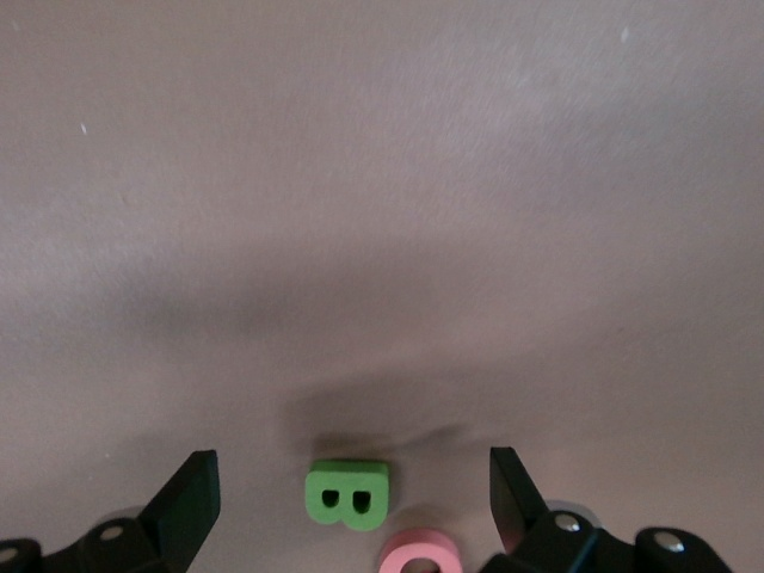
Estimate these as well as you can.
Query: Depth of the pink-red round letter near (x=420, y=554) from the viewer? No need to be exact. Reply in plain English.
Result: Measured from the camera, the pink-red round letter near (x=420, y=554) is 18 cm away.
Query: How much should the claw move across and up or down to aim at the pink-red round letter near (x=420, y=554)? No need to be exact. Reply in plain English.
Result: Lining the jaws up with the pink-red round letter near (x=420, y=554) requires a translation of 2 cm to the right and 4 cm down.
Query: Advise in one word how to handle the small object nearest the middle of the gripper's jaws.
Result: Gently
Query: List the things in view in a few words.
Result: Green letter B, pink curved piece, black gripper jaws
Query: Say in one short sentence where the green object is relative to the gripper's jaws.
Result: The green object is between the two black gripper jaws.
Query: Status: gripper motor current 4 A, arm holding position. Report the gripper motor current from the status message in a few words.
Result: 4 A
